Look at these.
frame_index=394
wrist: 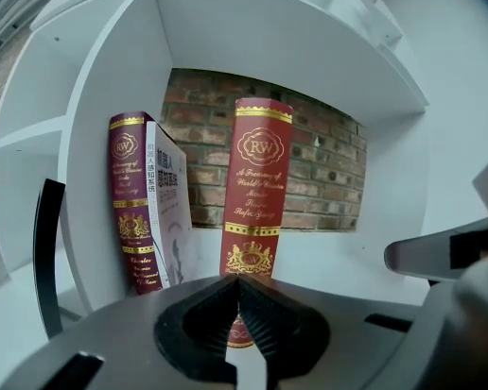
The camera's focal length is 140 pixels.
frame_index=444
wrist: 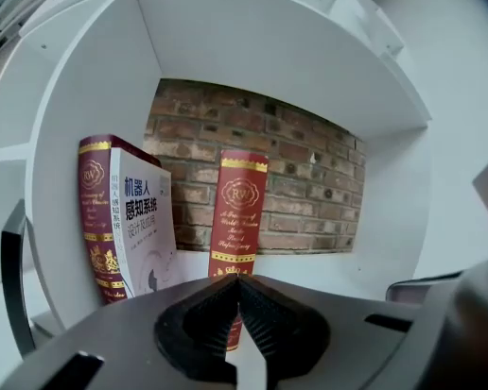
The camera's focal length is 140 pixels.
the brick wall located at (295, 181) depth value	45.4 centimetres.
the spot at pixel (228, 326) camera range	8.3 centimetres.
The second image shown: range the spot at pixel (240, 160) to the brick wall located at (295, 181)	36.4 centimetres.
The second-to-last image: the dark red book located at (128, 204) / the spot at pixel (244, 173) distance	14.0 centimetres.
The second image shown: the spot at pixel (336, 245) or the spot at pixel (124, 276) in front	The spot at pixel (124, 276).
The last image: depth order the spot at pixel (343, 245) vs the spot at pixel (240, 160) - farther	The spot at pixel (343, 245).
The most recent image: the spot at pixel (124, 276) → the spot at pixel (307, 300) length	16.7 centimetres.
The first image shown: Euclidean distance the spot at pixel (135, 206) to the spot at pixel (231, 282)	13.7 centimetres.
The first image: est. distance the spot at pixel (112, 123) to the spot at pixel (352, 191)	76.3 centimetres.
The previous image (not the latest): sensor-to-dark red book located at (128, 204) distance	13.6 centimetres.
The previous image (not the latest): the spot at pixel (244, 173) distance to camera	10.9 centimetres.
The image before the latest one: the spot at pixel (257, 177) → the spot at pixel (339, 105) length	51.1 centimetres.
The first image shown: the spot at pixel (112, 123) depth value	12.4 centimetres.
